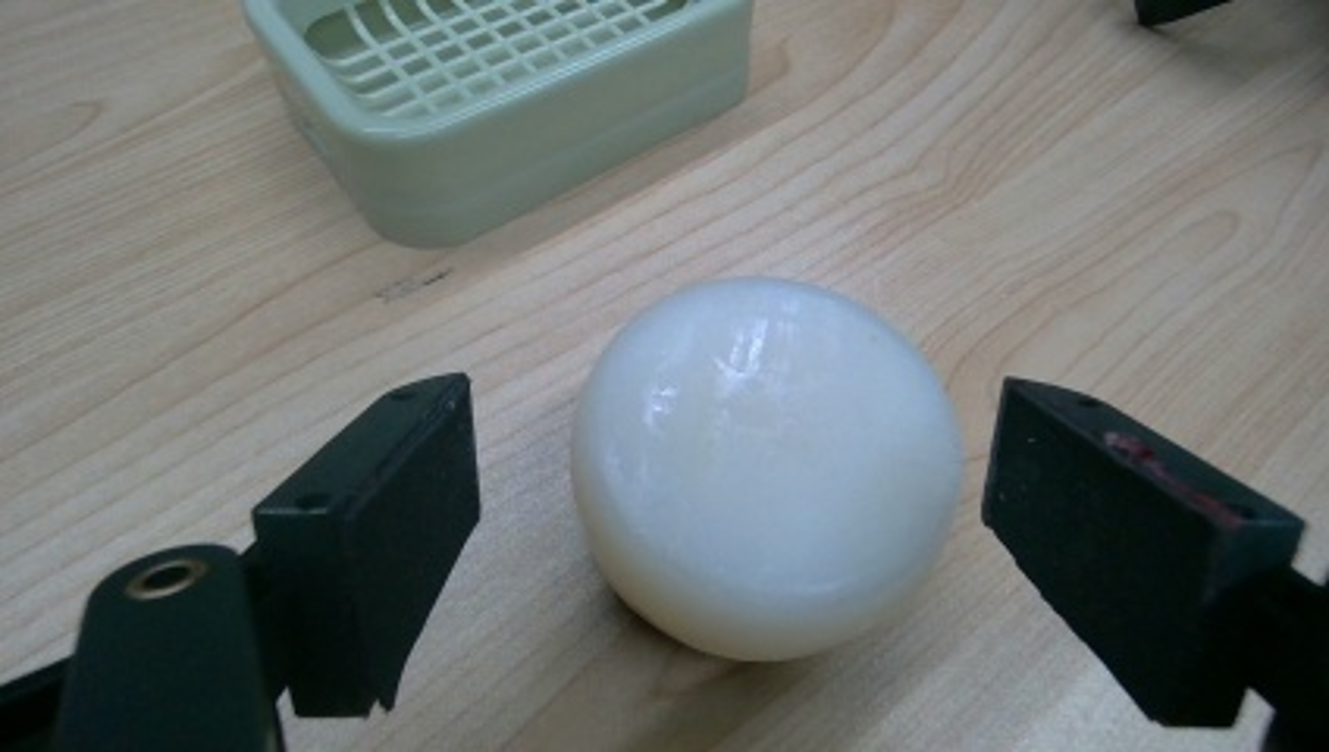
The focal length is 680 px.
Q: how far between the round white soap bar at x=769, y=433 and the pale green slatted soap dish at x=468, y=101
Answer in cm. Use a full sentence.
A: In the real scene, the round white soap bar at x=769, y=433 and the pale green slatted soap dish at x=468, y=101 are separated by 10.3 cm, point to point.
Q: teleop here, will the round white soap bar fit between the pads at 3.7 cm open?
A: no
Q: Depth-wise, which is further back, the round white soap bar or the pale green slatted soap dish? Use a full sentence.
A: Of the round white soap bar and the pale green slatted soap dish, the one sitting further away is the pale green slatted soap dish.
